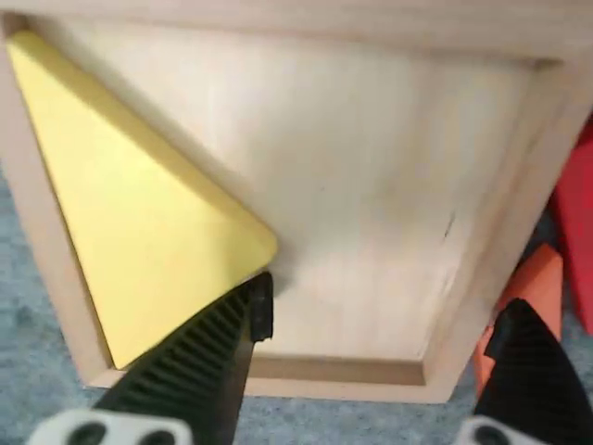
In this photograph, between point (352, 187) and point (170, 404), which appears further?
point (352, 187)

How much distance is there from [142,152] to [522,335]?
96mm

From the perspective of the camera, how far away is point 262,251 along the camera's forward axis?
0.349 feet

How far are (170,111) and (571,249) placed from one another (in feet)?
0.344

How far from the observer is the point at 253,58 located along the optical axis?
85 millimetres

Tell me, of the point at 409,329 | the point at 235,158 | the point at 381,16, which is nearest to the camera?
the point at 381,16

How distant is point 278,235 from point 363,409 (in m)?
0.092

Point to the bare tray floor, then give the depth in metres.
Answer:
(371, 184), 0.102 metres

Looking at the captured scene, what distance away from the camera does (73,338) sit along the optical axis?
12.2 cm

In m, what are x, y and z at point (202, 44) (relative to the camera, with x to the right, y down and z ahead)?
(-0.021, -0.036, 0.084)

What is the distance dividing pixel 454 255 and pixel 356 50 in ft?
0.200

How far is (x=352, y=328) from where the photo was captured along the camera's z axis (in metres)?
0.131

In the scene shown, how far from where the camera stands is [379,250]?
114 millimetres

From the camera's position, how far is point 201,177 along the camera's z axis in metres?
0.099

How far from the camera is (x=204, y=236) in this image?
0.103m

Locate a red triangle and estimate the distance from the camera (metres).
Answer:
[574, 204], 0.101 metres

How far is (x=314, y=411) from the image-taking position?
0.536ft

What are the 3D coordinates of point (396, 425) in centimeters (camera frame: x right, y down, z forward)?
(3.7, 8.2, 17.0)
